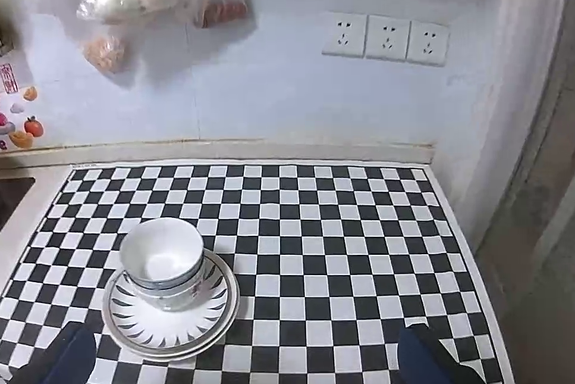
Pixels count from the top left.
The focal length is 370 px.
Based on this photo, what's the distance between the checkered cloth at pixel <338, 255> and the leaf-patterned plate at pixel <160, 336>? ~29.8 centimeters
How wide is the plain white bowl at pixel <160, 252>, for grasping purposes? ~10.4 centimeters
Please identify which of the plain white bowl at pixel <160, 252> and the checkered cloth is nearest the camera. the plain white bowl
